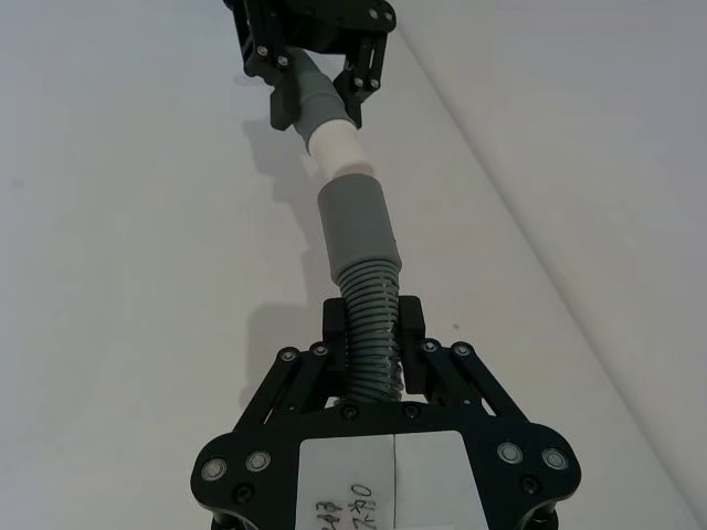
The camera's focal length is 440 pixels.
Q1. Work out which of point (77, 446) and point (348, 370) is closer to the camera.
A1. point (348, 370)

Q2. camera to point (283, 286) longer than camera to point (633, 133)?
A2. no

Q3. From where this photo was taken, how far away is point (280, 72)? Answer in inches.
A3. 8.0

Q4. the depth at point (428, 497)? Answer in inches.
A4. 3.7

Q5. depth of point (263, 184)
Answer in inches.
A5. 13.6

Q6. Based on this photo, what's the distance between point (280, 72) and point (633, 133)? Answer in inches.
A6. 12.4

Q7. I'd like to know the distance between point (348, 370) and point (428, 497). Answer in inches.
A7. 2.6

